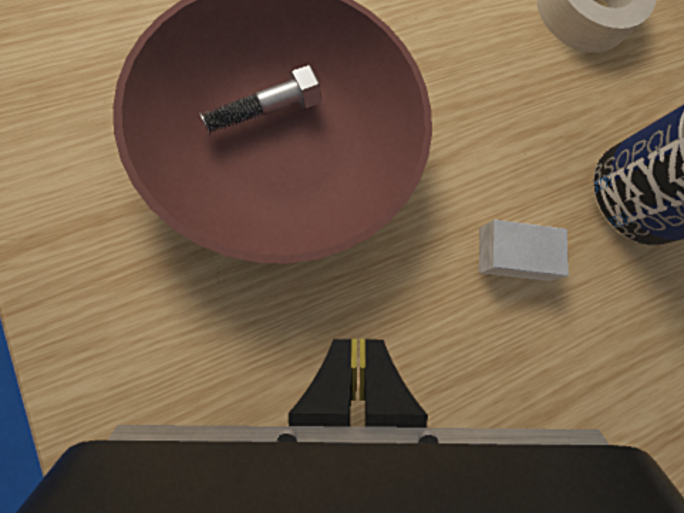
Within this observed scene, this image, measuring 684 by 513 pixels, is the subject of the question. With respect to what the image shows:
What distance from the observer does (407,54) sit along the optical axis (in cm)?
17.2

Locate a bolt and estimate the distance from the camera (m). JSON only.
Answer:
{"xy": [266, 101], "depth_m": 0.176}

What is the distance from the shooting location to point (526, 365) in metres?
0.186

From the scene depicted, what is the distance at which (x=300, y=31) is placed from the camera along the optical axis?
0.186 metres

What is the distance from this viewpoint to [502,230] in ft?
0.588

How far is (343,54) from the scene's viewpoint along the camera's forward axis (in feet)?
0.614

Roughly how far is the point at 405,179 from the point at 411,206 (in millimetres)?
30

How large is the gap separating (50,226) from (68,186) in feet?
0.057

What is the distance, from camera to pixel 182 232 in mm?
149

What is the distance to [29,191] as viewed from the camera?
0.177m

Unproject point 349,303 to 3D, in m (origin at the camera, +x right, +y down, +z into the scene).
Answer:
(0.004, 0.020, 0.183)

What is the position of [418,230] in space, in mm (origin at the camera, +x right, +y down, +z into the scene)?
(35, -12, 192)

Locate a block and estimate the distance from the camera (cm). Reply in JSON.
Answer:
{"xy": [524, 250], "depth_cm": 17.9}

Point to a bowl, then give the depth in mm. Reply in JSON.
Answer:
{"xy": [285, 155], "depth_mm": 187}

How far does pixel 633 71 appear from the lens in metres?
0.222
